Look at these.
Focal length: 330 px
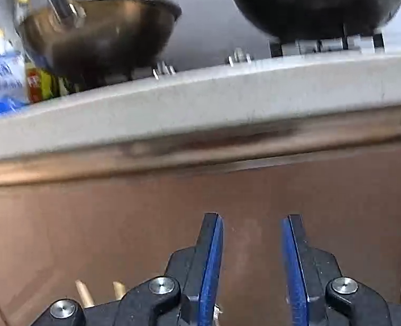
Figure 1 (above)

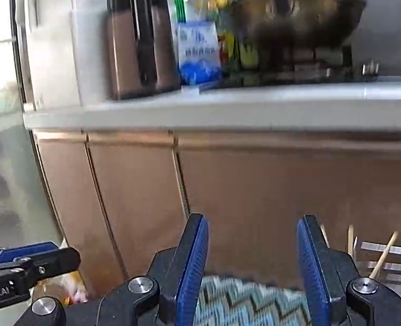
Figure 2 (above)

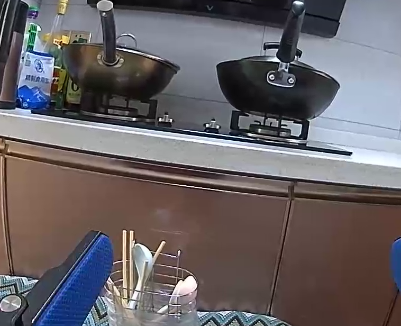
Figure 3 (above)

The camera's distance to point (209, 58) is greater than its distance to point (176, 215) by 499 mm.
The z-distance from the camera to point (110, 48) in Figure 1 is 516 mm.
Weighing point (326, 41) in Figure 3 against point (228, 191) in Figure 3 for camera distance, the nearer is point (228, 191) in Figure 3.
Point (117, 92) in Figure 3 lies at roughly 788 mm from the camera.
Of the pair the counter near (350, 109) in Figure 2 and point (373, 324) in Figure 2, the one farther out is the counter near (350, 109) in Figure 2.
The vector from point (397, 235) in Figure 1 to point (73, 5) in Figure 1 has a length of 508 mm.
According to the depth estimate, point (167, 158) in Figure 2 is 569 mm from the camera.
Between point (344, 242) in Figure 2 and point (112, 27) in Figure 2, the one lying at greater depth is point (112, 27) in Figure 2.
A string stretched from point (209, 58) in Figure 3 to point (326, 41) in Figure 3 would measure 427 mm.
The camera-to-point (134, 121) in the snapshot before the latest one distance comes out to 577 mm.
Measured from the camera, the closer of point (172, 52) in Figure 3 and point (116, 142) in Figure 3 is point (116, 142) in Figure 3.
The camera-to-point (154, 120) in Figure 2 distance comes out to 548 mm.
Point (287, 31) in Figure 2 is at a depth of 567 mm.
